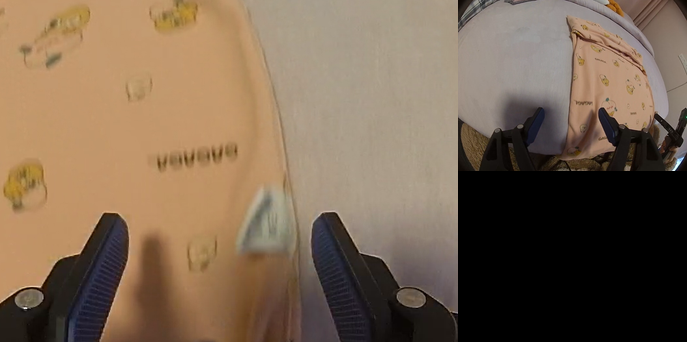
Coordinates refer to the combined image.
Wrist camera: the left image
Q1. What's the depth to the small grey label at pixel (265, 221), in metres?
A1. 0.13

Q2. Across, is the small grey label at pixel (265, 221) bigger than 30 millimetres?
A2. no

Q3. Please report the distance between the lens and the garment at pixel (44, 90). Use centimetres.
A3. 19

